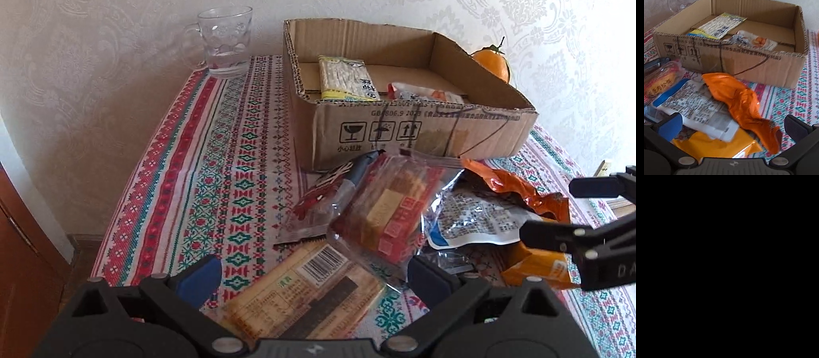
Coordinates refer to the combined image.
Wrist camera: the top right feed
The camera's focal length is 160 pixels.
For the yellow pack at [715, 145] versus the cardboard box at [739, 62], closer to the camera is the yellow pack.
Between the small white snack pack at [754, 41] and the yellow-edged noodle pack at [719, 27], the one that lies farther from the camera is the yellow-edged noodle pack.
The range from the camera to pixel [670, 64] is 21.8 centimetres.
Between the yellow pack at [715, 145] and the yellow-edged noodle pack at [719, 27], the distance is 26.6 centimetres.
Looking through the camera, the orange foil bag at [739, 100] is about 18.6 centimetres away.
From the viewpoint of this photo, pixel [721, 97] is 19.5 centimetres away.
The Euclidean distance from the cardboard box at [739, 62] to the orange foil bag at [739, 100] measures 6.4 centimetres.
